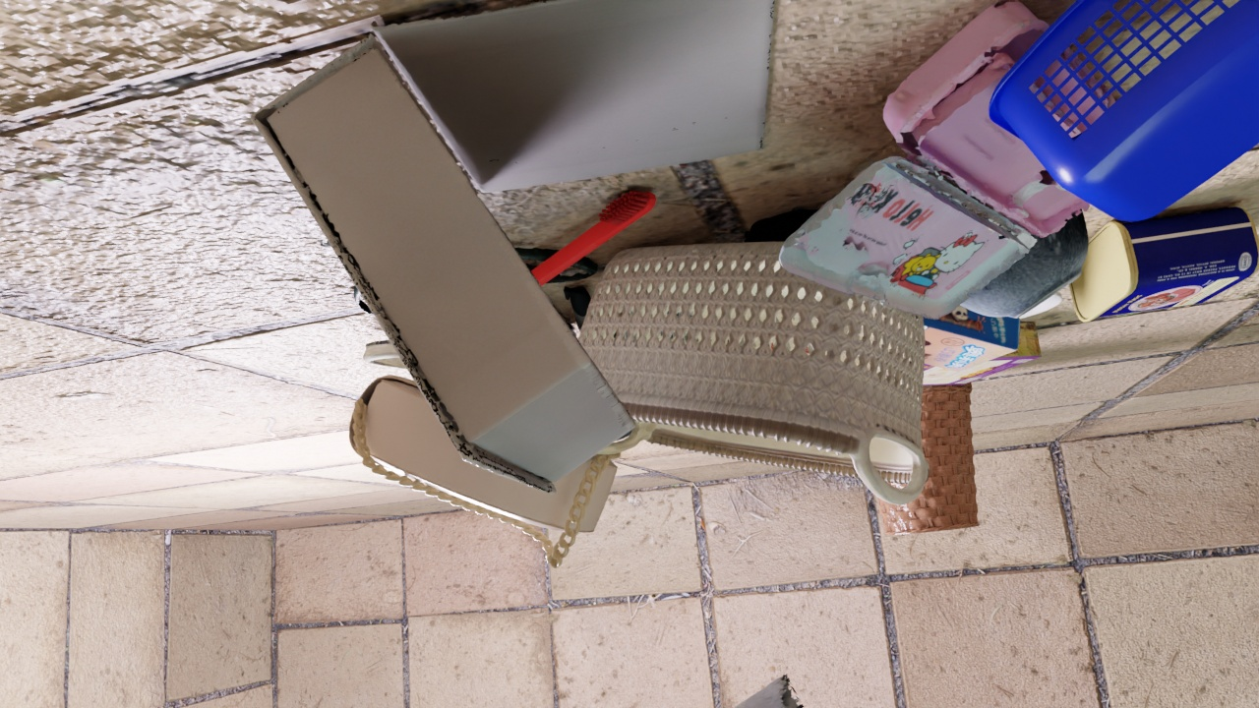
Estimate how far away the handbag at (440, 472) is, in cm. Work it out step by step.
Opposite edges: (351, 422), (599, 518)
Actual size across the view ≈ 22.8 cm
Size in the image = √((599 − 351)² + (518 − 422)²) = 266 px
Focal length ≈ 900 px
Distance from the camera = focal length × actual size ÷ size in the image = 900 × 22.8 ÷ 266 = 77.1 cm
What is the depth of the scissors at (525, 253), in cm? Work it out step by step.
Opposite edges: (354, 295), (591, 258)
Actual size across the view ≈ 16.8 cm
Size in the image = √((591 − 354)² + (295 − 258)²) = 240 px
Distance from the camera = focal length × actual size ÷ size in the image = 900 × 16.8 ÷ 240 = 63.0 cm
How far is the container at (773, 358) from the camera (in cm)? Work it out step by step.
Opposite edges: (581, 322), (920, 409)
Actual size across the view ≈ 23.5 cm
Size in the image = √((920 − 581)² + (409 − 322)²) = 350 px
Distance from the camera = focal length × actual size ÷ size in the image = 900 × 23.5 ÷ 350 = 60.4 cm
